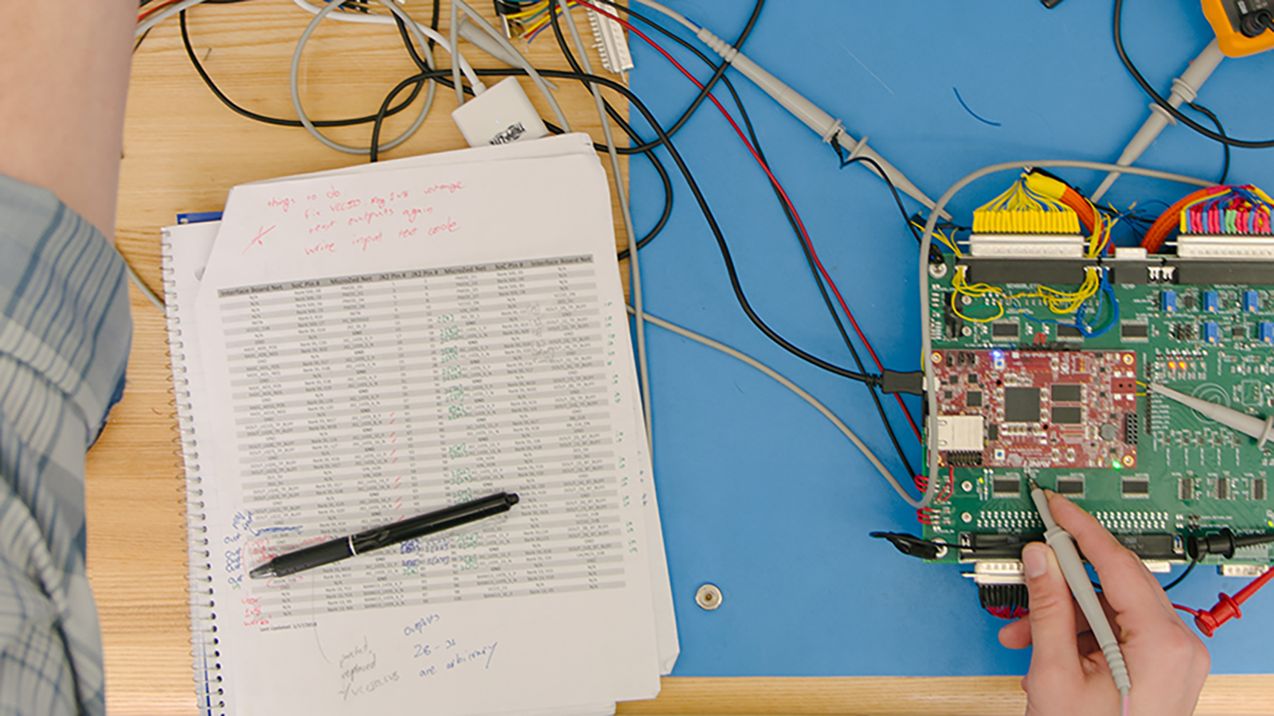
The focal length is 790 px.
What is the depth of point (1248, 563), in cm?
39.8
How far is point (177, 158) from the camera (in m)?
0.43
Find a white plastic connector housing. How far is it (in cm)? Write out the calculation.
Location: (1027, 245)
Endpoints: (968, 245), (1084, 246)
Apparent size = sqrt((1084 - 968)^2 + (246 - 245)^2) = 116 px
Actual size: about 5.7 cm
Depth = focal length * actual size / apparent size = 790 * 5.7 / 116 = 38.8 cm
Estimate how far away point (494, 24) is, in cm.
42.8
